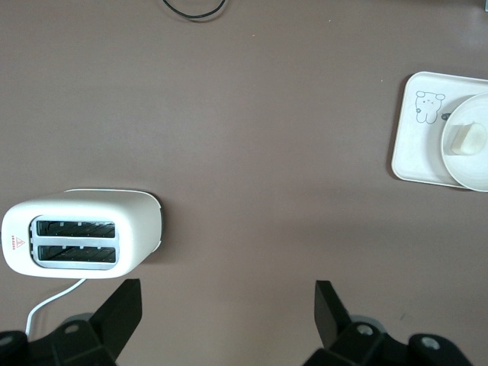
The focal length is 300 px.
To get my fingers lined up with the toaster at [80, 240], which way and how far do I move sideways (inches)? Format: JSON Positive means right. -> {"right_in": -10.9}
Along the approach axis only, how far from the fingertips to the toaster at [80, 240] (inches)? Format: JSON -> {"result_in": 13.3}
